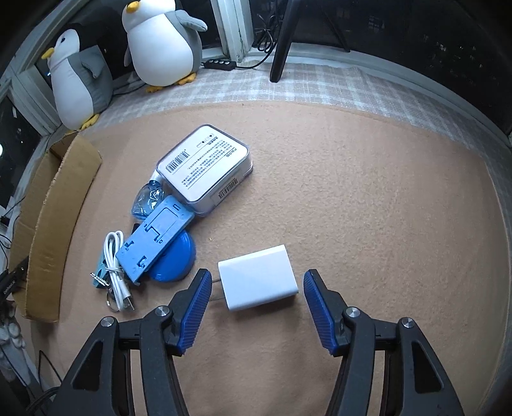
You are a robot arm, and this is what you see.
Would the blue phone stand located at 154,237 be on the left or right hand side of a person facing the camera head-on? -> right
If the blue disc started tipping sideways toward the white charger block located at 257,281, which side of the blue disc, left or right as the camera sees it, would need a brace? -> right
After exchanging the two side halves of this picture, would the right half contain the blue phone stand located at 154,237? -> yes
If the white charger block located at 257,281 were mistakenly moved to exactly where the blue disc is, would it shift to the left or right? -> left
